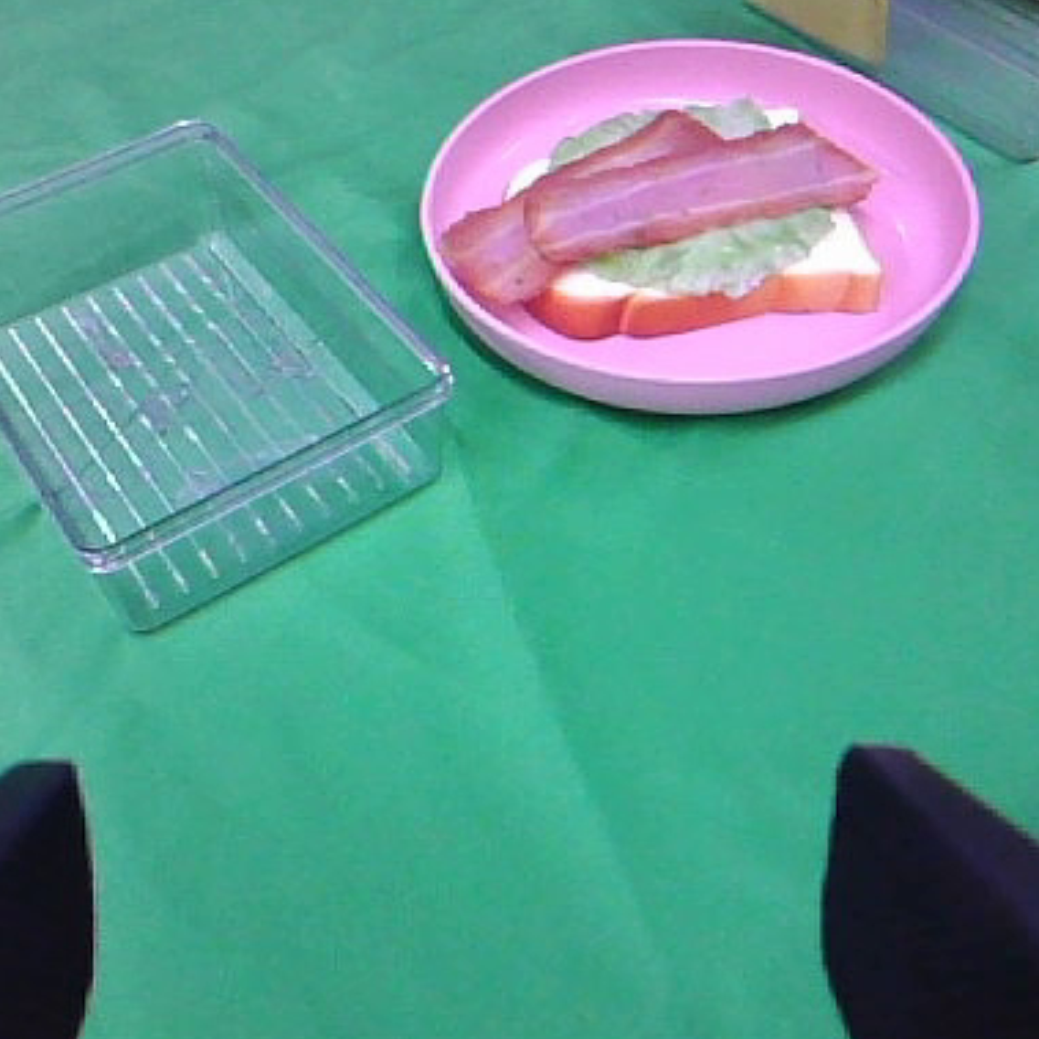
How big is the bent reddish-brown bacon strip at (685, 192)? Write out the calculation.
True size ≈ 13.3 cm
Edge pixels: (528, 226), (852, 157)
Size in the image = √((852 − 528)² + (226 − 157)²) = 331 px
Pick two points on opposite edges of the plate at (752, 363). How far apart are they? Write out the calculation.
True size ≈ 20.8 cm
Edge pixels: (420, 226), (977, 226)
Size in the image = 977 − 420 = 557 px
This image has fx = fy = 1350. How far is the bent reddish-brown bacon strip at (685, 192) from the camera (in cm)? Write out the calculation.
Distance from the camera = focal length × true size ÷ size in the image = 1350 × 13.3 ÷ 331 = 54.2 cm
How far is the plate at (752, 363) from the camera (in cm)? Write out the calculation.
Distance from the camera = focal length × true size ÷ size in the image = 1350 × 20.8 ÷ 557 = 50.4 cm
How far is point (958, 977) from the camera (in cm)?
9.5
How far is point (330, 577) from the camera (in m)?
0.453
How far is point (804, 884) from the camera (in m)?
0.375
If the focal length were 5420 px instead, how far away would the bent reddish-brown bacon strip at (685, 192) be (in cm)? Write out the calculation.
Distance from the camera = focal length × true size ÷ size in the image = 5420 × 13.3 ÷ 331 = 217.8 cm
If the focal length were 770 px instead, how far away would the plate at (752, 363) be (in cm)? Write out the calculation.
Distance from the camera = focal length × true size ÷ size in the image = 770 × 20.8 ÷ 557 = 28.8 cm
